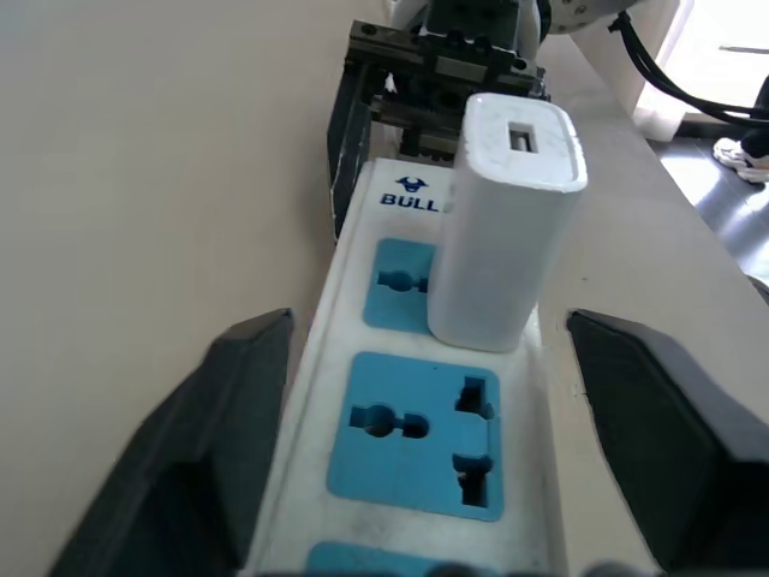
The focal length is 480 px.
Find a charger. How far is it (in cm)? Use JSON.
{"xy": [505, 228], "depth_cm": 8.5}
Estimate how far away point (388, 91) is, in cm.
18.4
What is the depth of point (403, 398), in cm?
9.4
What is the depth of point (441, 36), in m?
0.163
